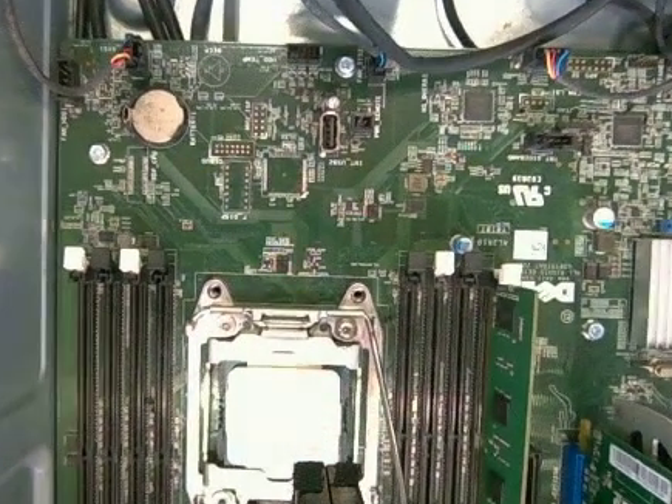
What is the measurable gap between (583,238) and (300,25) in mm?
140

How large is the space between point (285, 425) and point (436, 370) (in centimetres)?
6.2

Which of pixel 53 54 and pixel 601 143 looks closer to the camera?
pixel 53 54

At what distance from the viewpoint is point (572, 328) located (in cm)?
24.7

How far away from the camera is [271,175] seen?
237mm

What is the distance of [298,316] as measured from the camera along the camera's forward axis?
0.771ft

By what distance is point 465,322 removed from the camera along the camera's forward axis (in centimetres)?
24.0

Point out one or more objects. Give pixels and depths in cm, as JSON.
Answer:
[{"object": "steel cpu cover", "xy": [274, 331], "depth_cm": 23.4}, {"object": "thin locking lever", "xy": [385, 407], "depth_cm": 24.1}]

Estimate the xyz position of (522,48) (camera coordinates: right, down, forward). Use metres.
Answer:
(0.069, -0.075, 0.230)

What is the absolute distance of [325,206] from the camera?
239 millimetres

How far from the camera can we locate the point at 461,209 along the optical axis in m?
0.242

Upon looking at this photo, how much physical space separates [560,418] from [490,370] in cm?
4.0

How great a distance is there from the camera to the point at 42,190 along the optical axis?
22.4 centimetres

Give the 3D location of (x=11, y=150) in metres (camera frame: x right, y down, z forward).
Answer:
(-0.109, -0.034, 0.199)

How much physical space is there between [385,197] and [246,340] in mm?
77

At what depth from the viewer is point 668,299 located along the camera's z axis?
0.784 ft

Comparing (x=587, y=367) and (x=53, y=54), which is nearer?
(x=53, y=54)
